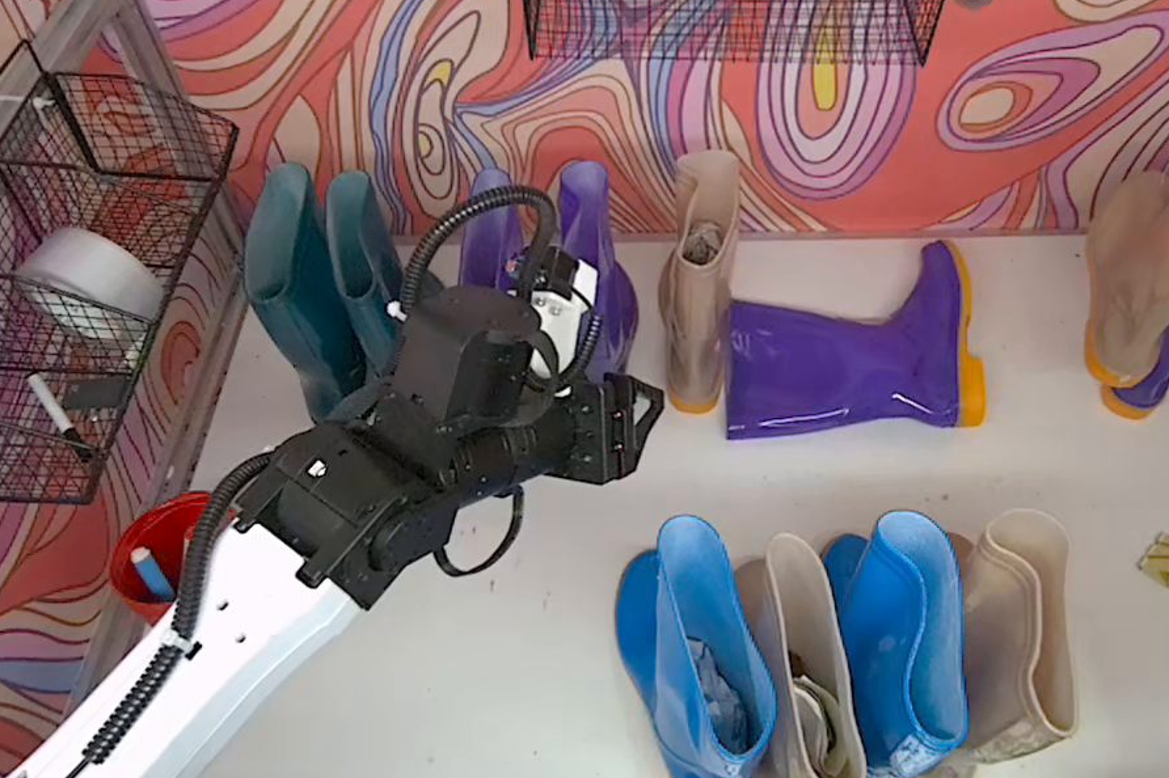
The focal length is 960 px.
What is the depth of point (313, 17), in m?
1.028
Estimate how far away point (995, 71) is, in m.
1.087
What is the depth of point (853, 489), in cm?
100.5
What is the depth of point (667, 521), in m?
0.680
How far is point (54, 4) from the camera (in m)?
0.893
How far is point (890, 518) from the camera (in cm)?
68.3
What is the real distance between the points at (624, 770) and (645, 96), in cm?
71.4
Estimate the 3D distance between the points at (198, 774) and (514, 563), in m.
0.213
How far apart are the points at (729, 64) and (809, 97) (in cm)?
10.4
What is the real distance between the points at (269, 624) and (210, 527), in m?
0.056
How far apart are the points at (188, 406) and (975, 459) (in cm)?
88.5
